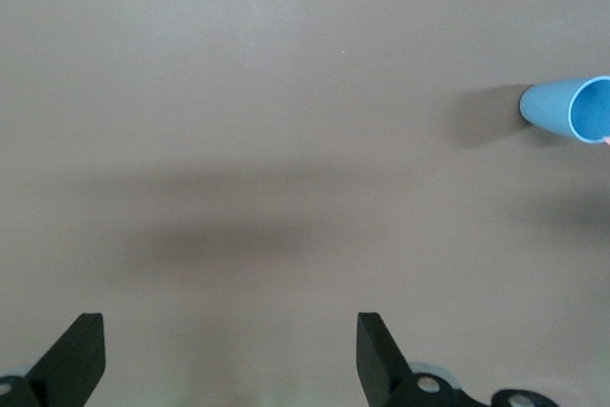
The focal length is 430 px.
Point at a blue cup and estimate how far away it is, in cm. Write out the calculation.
Position in the image: (570, 108)
Edges: (563, 80), (563, 135)
Size in pixels = 135 - 80 = 55 px
Actual size ≈ 6.8 cm
Depth = focal length · actual size / size in pixels = 430 · 6.8 / 55 = 53.2 cm
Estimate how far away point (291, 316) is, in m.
0.62
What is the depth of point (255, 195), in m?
0.57
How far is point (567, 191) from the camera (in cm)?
61.0
